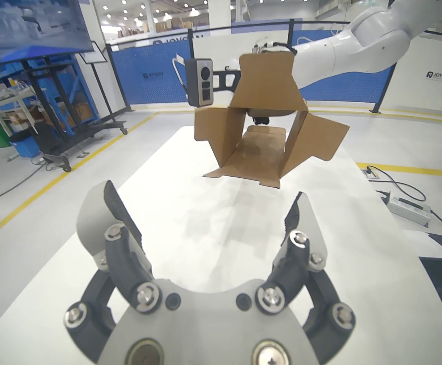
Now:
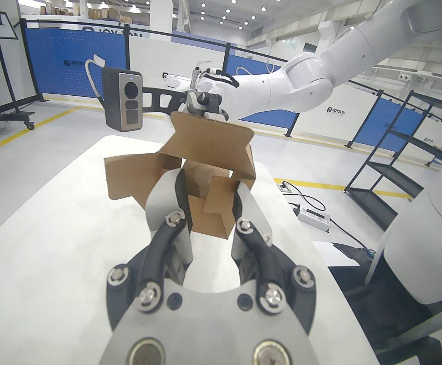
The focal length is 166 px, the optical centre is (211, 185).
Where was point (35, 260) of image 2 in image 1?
[143, 206]
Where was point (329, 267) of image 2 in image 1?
[421, 258]
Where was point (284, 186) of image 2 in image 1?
[369, 171]
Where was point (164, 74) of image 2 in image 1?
[226, 67]
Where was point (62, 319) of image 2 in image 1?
[162, 241]
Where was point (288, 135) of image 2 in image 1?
[376, 111]
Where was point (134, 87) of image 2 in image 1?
[207, 70]
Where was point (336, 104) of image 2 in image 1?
[437, 67]
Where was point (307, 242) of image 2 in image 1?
[385, 213]
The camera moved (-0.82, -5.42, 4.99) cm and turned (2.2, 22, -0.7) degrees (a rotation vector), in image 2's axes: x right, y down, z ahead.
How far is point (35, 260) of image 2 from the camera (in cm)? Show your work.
Match in image 1: (143, 206)
Lens distortion: too large to triangulate
Depth by eye ≈ 21.7 cm
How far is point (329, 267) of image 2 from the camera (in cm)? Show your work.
Match in image 1: (421, 258)
Lens distortion: too large to triangulate
Depth by eye ≈ 59.3 cm
